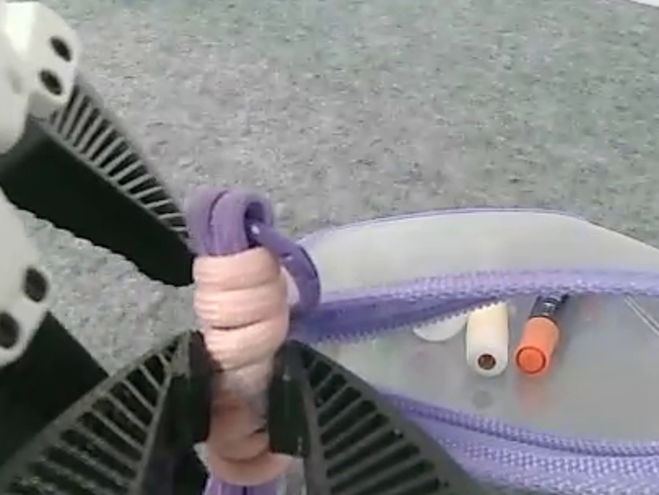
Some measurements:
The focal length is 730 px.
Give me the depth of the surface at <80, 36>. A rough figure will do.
19 in
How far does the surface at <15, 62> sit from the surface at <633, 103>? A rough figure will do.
15 in
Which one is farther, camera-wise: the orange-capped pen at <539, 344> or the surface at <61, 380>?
the orange-capped pen at <539, 344>
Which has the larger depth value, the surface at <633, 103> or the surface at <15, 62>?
the surface at <633, 103>
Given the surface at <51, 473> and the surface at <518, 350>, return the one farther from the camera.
the surface at <518, 350>
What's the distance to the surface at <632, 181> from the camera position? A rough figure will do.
15 in
